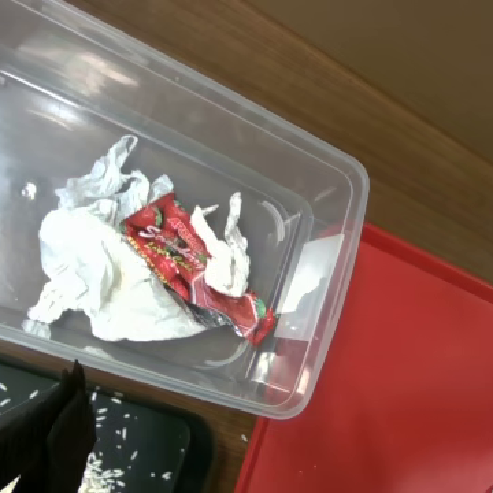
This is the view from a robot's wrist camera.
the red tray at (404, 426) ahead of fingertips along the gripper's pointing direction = 22.6 cm.
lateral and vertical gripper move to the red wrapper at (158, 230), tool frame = Left by 11.1 cm, down by 6.3 cm.
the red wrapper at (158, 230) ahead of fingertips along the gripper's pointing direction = 23.4 cm.
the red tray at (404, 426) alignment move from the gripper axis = Right by 9.2 cm, down by 25.8 cm.
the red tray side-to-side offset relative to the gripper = Right by 9.2 cm.
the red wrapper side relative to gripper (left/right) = Left.
